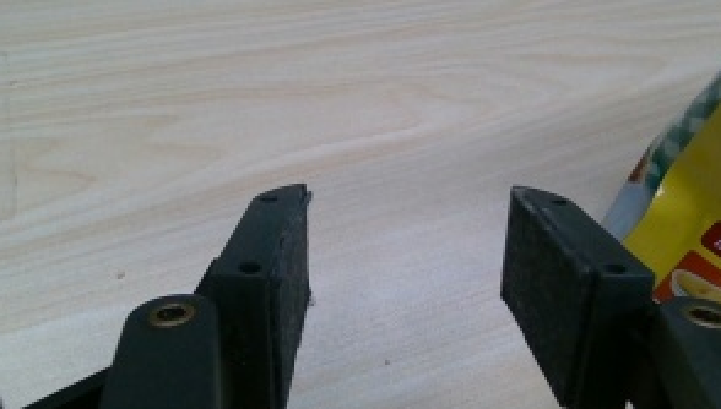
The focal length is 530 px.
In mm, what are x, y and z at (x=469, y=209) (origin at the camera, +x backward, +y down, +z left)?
(-177, 2, -36)

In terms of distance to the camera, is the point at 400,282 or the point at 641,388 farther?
the point at 400,282

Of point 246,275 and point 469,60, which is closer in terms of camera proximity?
point 246,275

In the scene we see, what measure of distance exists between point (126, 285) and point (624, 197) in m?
0.137

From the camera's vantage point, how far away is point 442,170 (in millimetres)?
188

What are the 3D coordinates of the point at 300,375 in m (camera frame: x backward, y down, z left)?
(-0.138, 0.045, 0.016)

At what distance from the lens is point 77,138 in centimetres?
18.4

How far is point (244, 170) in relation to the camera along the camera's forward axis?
18.1cm

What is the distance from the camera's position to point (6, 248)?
0.155 meters

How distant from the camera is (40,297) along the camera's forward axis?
0.480 ft

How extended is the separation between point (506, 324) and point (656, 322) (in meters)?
0.081

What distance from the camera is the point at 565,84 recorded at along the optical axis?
225mm

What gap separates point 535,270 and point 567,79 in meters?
0.157

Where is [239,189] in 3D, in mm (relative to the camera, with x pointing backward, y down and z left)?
(-175, -5, 39)

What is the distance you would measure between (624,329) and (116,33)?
220 mm

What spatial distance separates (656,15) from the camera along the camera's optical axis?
26.8cm

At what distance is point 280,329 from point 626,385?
0.053m

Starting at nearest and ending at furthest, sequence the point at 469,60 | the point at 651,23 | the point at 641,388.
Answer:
the point at 641,388 < the point at 469,60 < the point at 651,23

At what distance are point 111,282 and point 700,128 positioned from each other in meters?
0.151

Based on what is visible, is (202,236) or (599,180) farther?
(599,180)

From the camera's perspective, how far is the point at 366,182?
0.595 ft

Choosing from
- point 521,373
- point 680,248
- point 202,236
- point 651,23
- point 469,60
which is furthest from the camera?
point 651,23

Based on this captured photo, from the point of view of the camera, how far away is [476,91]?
0.217m
